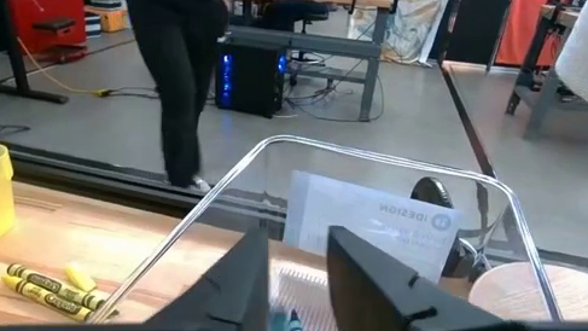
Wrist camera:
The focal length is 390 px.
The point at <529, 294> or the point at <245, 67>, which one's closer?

The point at <529, 294>.

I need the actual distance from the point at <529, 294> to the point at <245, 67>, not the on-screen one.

Approx. 273.2 cm.

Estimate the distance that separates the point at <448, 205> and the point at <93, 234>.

Approx. 27.4 cm.

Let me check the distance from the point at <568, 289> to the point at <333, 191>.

Approx. 15.8 cm.

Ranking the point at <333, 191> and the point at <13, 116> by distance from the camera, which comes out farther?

The point at <13, 116>.

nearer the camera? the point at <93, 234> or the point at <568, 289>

The point at <568, 289>.

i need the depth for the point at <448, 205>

Approx. 27.0 cm.

